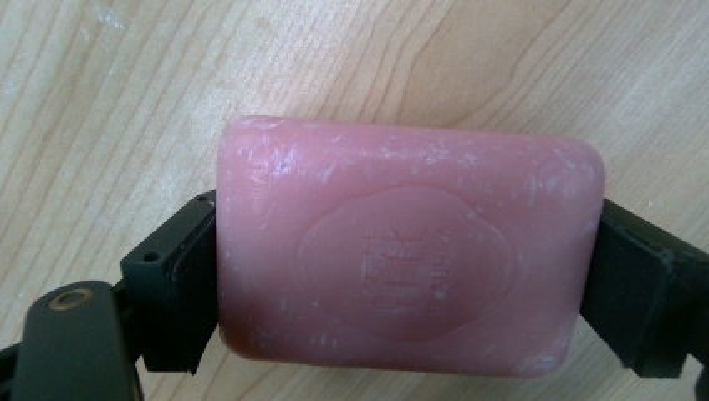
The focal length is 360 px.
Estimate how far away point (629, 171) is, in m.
0.097
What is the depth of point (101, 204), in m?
0.101
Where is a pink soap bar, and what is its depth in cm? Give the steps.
Location: (407, 234)
Endpoints: (218, 236), (589, 261)
Size in pixels = sqrt((589 - 218)^2 + (261 - 236)^2) = 372 px
Real size ≈ 7.2 cm
Depth = focal length * real size / size in pixels = 360 * 7.2 / 372 = 7.0 cm
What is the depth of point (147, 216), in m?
0.101
